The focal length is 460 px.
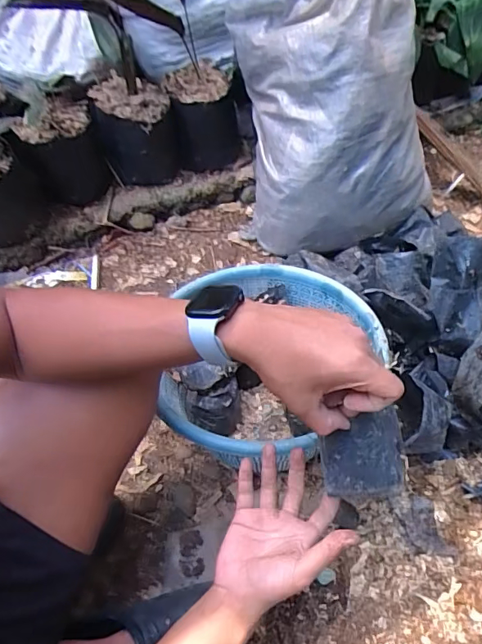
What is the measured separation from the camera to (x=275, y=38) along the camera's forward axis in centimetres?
83.8

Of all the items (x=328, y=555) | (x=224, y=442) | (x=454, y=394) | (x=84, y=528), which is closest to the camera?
(x=328, y=555)

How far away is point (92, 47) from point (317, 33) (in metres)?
0.470

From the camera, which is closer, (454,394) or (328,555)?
(328,555)

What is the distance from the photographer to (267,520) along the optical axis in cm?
47.0

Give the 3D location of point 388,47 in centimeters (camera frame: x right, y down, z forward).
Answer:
(25.6, -46.5, 78.5)

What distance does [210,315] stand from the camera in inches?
14.22

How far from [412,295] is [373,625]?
1.735 feet

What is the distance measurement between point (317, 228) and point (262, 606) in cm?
71.6

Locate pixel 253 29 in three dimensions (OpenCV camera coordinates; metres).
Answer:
(0.029, -0.528, 0.866)

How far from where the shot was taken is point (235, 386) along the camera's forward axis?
754 mm

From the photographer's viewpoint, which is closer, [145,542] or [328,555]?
[328,555]

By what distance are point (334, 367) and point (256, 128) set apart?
0.728 metres

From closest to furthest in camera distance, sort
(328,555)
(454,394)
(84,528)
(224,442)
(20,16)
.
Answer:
(328,555) → (84,528) → (224,442) → (454,394) → (20,16)

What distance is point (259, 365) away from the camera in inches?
14.42

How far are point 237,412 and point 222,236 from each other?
46.6 centimetres

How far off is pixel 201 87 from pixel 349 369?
86.7cm

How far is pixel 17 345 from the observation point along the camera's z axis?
16.07 inches

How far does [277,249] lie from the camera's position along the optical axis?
1038 millimetres

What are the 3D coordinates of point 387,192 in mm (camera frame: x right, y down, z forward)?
(301, -260, 913)

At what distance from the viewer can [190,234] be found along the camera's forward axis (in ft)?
3.585

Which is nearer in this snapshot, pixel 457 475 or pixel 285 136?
pixel 457 475

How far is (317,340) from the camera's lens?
353 mm
